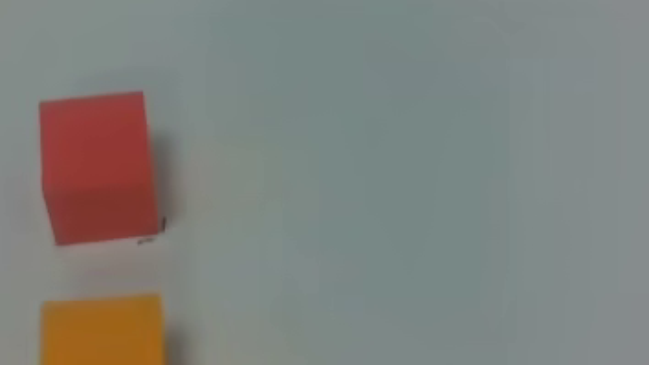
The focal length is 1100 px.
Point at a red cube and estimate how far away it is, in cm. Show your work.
Pixel: (96, 151)
Opposite edges: (89, 98), (104, 239)
Apparent size = √((104 - 89)² + (239 - 98)²) = 142 px
Actual size ≈ 5.4 cm
Depth = focal length · actual size / apparent size = 1100 · 5.4 / 142 = 41.8 cm
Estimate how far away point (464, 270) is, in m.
0.417
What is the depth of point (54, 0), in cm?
49.6
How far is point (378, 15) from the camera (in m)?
0.491
